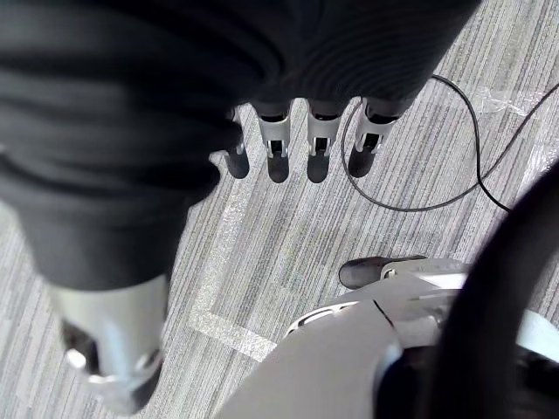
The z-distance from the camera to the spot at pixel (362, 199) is 0.585 m.
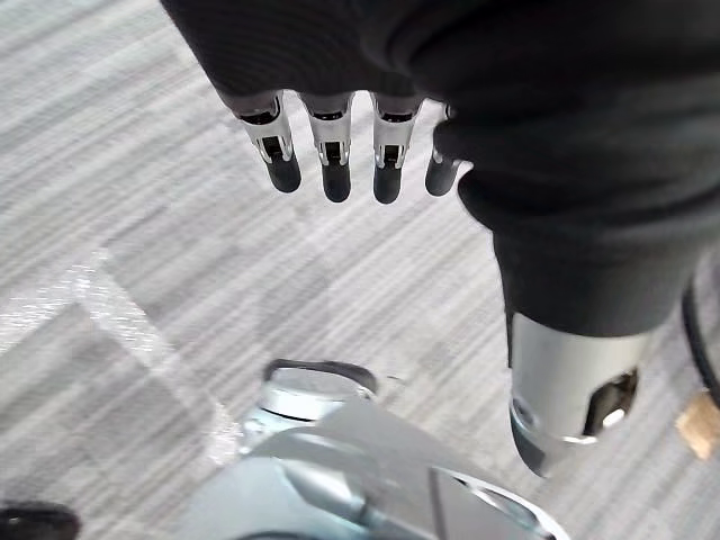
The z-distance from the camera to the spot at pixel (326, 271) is 0.595 m.
